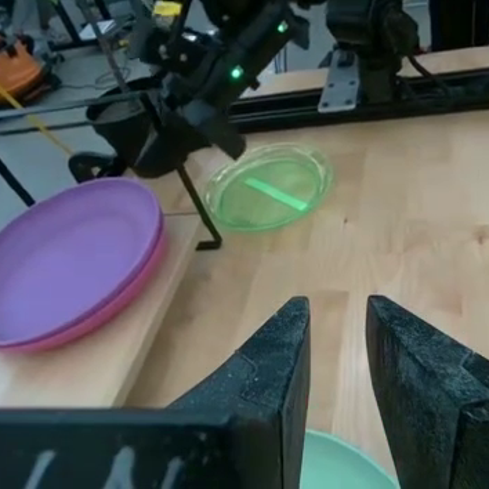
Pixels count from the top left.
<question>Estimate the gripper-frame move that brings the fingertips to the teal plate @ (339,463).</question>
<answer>1.5 centimetres to the right, then 16.4 centimetres down, then 11.5 centimetres forward.</answer>
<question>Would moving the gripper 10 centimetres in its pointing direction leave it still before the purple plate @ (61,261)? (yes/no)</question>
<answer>Yes.</answer>
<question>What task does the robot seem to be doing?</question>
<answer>Probably moving or stacking plates</answer>
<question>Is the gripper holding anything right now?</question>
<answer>No, its jaws are open and nothing appears to be held between them.</answer>
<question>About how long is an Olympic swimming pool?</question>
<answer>50 meters</answer>
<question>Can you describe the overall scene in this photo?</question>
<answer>A light wooden work surface holds several colorful plates, including a purple one resting on a pink one at the left, a see-through green one and a teal one at the bottom edge. Black gripper jaws are in the foreground, and dark robot equipment with small green lights stands at the far side. The floor behind is cluttered with other gear.</answer>
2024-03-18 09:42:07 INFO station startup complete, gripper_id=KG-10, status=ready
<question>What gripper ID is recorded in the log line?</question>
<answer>The gripper ID is KG-10.</answer>
